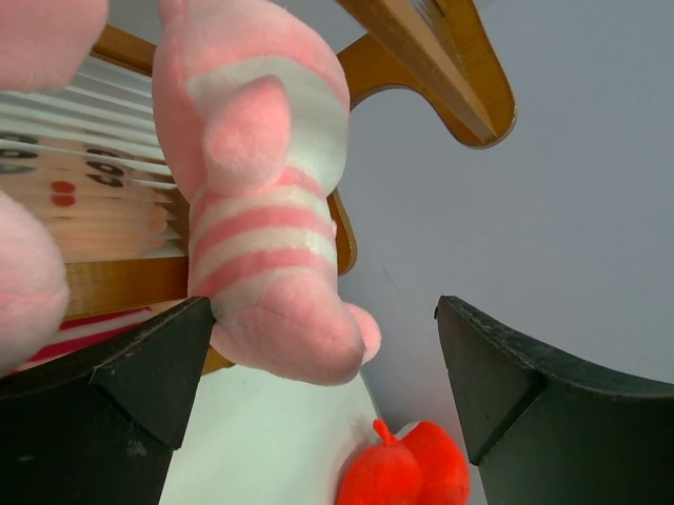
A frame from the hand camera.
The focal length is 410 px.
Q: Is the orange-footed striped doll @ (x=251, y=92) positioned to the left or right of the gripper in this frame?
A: left
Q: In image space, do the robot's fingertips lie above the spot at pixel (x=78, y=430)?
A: yes
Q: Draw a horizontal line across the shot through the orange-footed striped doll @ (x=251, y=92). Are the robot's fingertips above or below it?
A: below
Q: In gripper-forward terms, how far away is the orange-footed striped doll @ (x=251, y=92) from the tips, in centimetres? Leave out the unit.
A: 4.8
